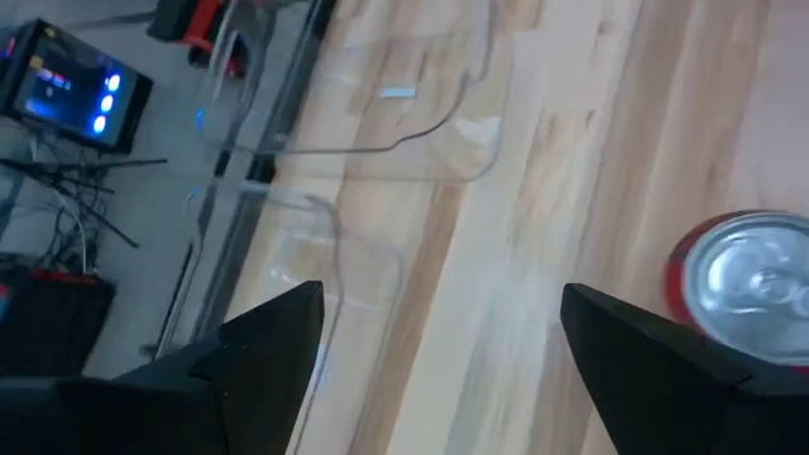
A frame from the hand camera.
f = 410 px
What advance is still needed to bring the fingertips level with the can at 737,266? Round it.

The can at 737,266: 4 centimeters.

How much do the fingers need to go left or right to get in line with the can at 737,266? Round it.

Approximately 11 centimeters right.

